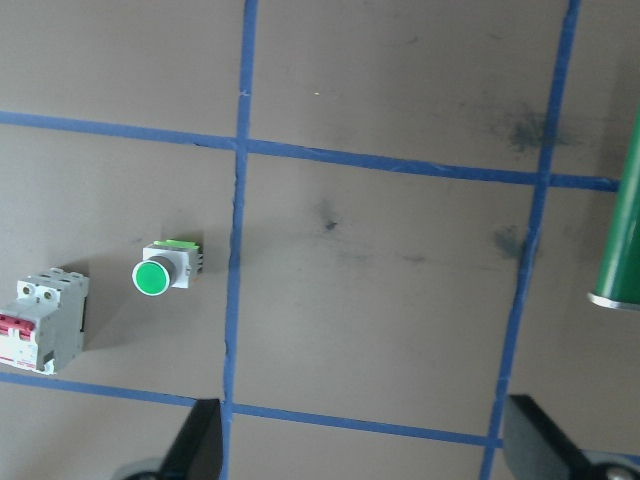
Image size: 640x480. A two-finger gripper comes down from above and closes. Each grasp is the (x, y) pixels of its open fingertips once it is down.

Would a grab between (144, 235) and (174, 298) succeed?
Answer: Yes

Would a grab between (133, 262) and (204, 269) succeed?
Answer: Yes

